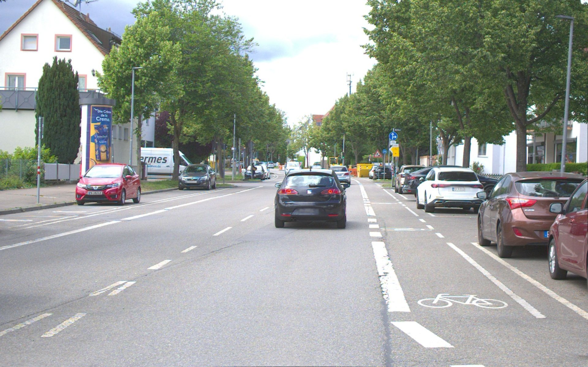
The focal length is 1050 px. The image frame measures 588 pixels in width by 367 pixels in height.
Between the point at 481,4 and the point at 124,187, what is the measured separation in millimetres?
14269

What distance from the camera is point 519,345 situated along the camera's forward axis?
29.9 ft

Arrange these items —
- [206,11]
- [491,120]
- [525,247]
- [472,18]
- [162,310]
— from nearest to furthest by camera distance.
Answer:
[162,310] → [525,247] → [472,18] → [491,120] → [206,11]

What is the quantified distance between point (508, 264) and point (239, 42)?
51.4m

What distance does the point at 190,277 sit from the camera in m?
14.5

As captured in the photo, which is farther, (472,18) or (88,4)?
(88,4)

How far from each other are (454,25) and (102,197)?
14.2m

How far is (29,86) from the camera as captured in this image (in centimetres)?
6389

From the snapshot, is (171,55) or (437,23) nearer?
(437,23)

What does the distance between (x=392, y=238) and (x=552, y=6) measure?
44.0ft

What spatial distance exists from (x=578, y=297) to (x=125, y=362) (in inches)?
255

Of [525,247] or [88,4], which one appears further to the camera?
[88,4]

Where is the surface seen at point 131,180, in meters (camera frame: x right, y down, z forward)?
(-5.83, 0.03, 38.01)

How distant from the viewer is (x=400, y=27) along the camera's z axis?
114 ft

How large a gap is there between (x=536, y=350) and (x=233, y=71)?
61.7m

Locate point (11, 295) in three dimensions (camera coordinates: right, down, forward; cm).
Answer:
(-330, 136, 1234)

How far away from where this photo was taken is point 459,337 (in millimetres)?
9566

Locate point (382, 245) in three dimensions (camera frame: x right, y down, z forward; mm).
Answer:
(1765, 1271, 20415)

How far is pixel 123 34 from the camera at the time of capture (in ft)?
216

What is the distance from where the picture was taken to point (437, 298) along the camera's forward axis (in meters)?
12.4

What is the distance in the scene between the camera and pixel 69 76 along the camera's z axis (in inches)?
2174

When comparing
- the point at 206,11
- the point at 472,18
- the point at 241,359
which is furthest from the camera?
the point at 206,11

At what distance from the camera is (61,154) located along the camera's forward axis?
181ft
